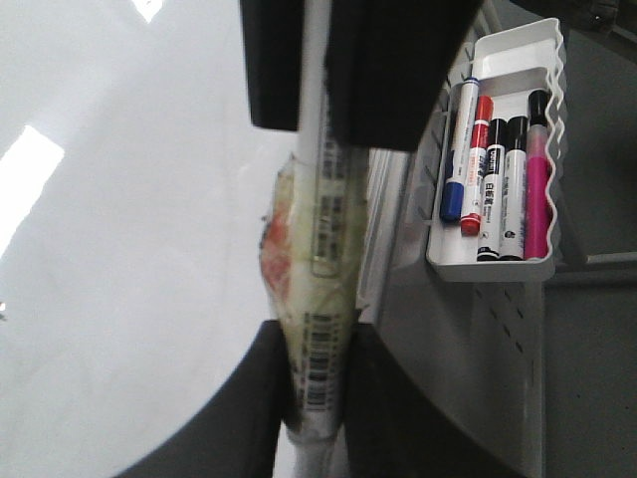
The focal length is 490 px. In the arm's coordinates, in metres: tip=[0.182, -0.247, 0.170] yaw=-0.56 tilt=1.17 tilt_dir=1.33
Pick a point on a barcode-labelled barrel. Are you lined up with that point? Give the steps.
Barcode-labelled barrel: at (324, 300)
Going straight down, the gripper lands at: (317, 358)
Offset right in the image ~ 0.019 m
Offset up in the image ~ -0.002 m
Image right, in the arm's axes = (cos(yaw), sin(yaw)) = (cos(-0.56), sin(-0.56)) = (0.847, -0.531)
Image up, in the arm's axes = (-sin(yaw), cos(yaw)) = (0.531, 0.847)
Move = offset right * image right + offset up * image up = 0.019 * (0.847, -0.531) + (-0.002) * (0.531, 0.847) = (0.015, -0.012) m
Goal = tip + move = (0.182, -0.247) + (0.015, -0.012) = (0.197, -0.259) m
Length of the move = sqrt(0.015**2 + (-0.012)**2) = 0.019 m
Lined up (within 0.02 m)? 0.019 < 0.02, so yes
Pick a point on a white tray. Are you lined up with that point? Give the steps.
White tray: at (492, 271)
Going straight down, the gripper lands at: (317, 358)
Offset right in the image ~ 0.000 m
Offset up in the image ~ 0.147 m
Image right, in the arm's axes = (cos(yaw), sin(yaw)) = (cos(-0.56), sin(-0.56)) = (0.847, -0.531)
Image up, in the arm's axes = (-sin(yaw), cos(yaw)) = (0.531, 0.847)
Move = offset right * image right + offset up * image up = 0.000 * (0.847, -0.531) + 0.147 * (0.531, 0.847) = (0.078, 0.125) m
Goal = tip + move = (0.182, -0.247) + (0.078, 0.125) = (0.260, -0.122) m
Length of the move = sqrt(0.078**2 + 0.125**2) = 0.147 m
Lined up (within 0.02 m)? 0.147 >= 0.02, so no
